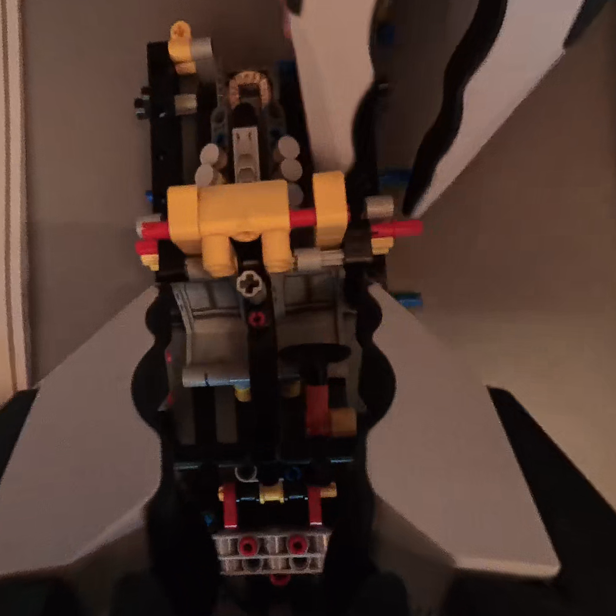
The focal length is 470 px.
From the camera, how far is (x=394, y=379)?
3.80 inches

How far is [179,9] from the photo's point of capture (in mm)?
203

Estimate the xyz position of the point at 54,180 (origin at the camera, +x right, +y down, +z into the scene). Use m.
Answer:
(-0.108, -0.053, 0.194)

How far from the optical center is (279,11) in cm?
20.2

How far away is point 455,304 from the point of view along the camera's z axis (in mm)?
187

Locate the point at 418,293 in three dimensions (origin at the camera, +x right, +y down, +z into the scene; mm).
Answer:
(39, -5, 178)

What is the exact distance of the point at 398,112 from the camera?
197 millimetres

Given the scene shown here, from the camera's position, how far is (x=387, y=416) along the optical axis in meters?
0.086

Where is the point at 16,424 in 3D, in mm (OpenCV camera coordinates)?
(-51, 21, 78)

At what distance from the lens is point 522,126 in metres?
0.196

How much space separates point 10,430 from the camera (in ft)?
0.252

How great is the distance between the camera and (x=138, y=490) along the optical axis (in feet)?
0.225

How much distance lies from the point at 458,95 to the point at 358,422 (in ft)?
0.328
